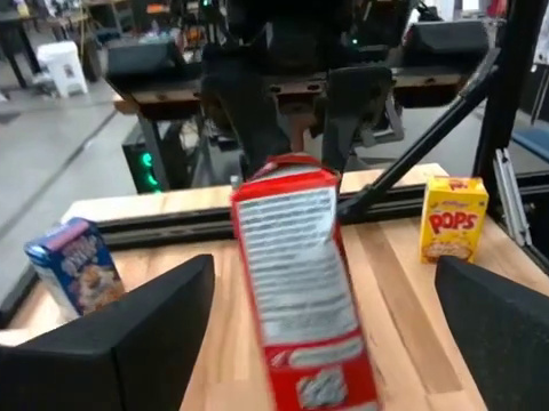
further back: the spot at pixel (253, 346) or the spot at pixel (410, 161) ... The spot at pixel (410, 161)
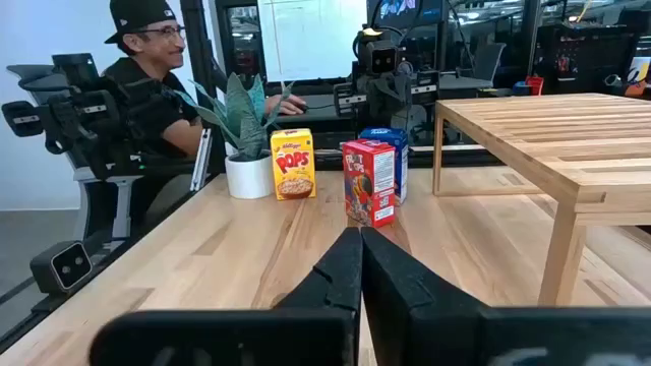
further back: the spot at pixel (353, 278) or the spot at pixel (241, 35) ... The spot at pixel (241, 35)
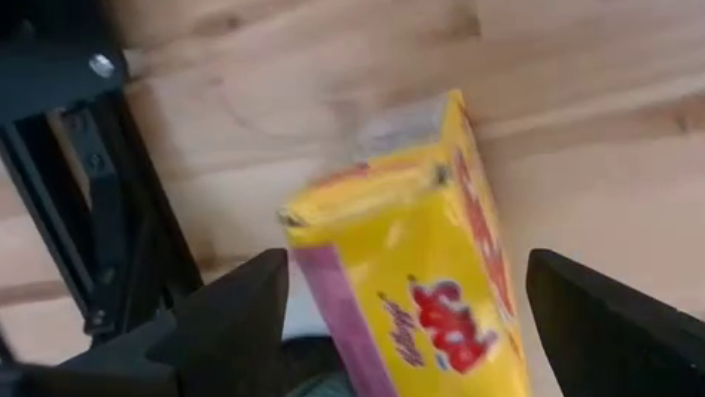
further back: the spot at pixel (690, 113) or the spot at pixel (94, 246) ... The spot at pixel (94, 246)
